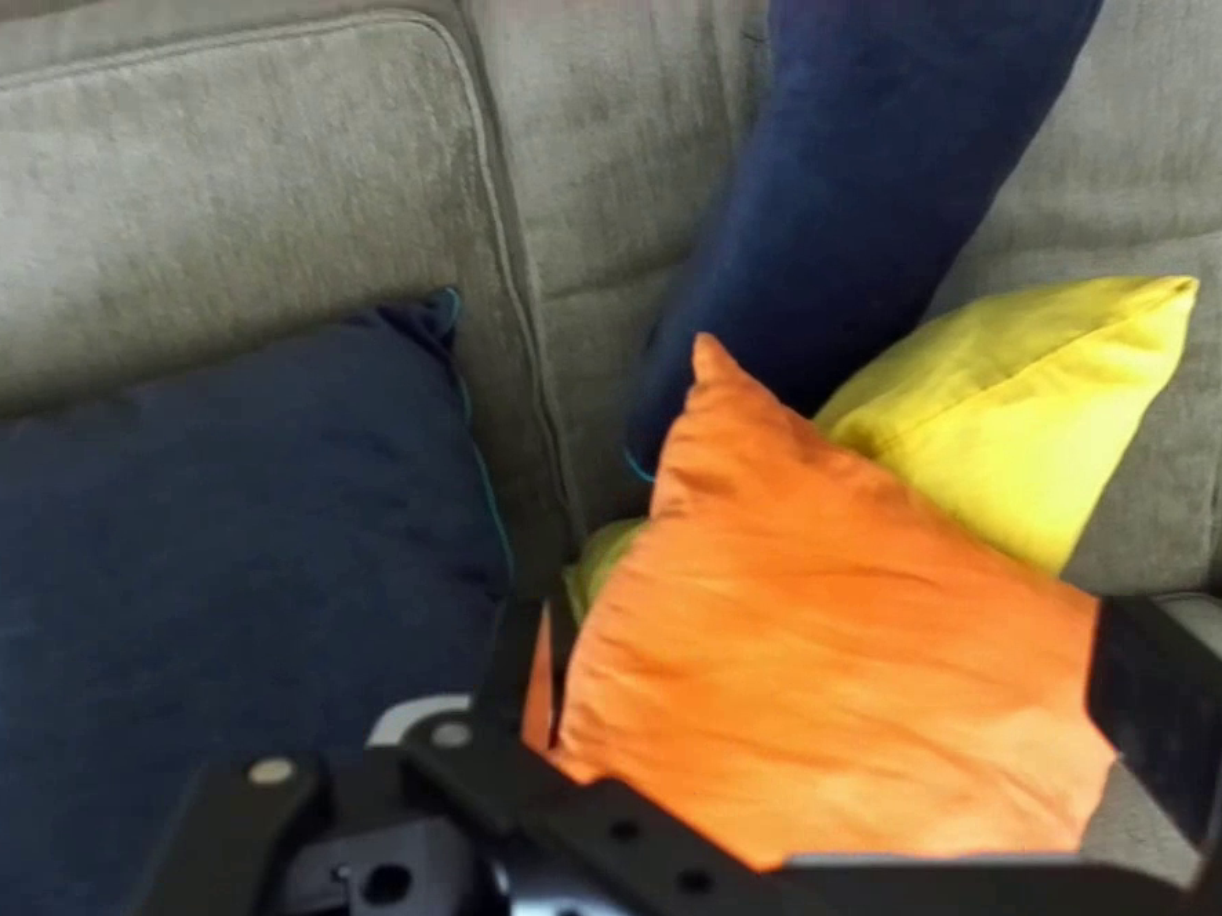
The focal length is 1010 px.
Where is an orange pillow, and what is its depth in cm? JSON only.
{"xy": [826, 678], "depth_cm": 49.7}
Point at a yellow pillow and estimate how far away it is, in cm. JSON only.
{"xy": [992, 409], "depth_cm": 58.1}
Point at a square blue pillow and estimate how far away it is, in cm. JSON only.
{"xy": [195, 560], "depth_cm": 59.9}
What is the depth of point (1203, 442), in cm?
86.4
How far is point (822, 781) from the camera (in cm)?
49.3
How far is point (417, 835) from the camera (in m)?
0.111
